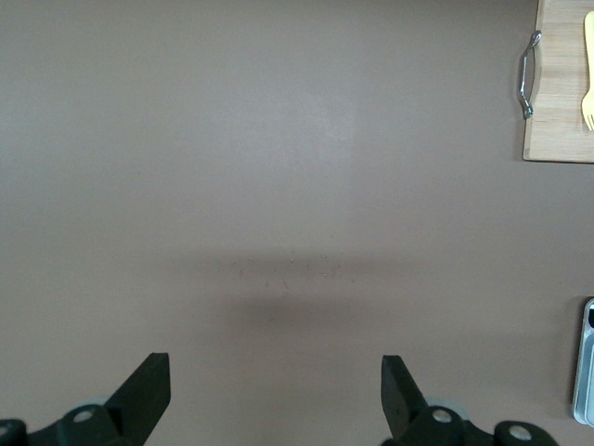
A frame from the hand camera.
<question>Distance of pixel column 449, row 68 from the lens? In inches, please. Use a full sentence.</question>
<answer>Looking through the camera, pixel column 449, row 68 is about 20.1 in away.</answer>
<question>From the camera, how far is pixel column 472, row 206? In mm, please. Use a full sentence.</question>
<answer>The camera sees pixel column 472, row 206 at a depth of 536 mm.</answer>
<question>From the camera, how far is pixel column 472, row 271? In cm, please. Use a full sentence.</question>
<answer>From the viewpoint of this photo, pixel column 472, row 271 is 54.8 cm away.</answer>
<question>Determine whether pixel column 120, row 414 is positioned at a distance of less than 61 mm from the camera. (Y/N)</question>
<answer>N</answer>
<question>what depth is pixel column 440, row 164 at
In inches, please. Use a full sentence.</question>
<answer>Looking through the camera, pixel column 440, row 164 is about 20.8 in away.</answer>
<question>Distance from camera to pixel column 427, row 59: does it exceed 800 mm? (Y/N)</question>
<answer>N</answer>
